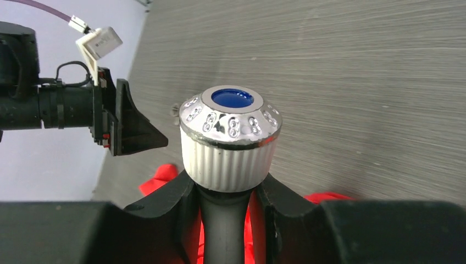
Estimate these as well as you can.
Q: please estimate depth for the knob
Round it.
A: The depth is 8 centimetres.
Q: Can the hand, opened 5 centimetres, get around the knob?
A: yes
Q: What depth does the camera see the blue disc at? Round it.
A: About 10 centimetres.
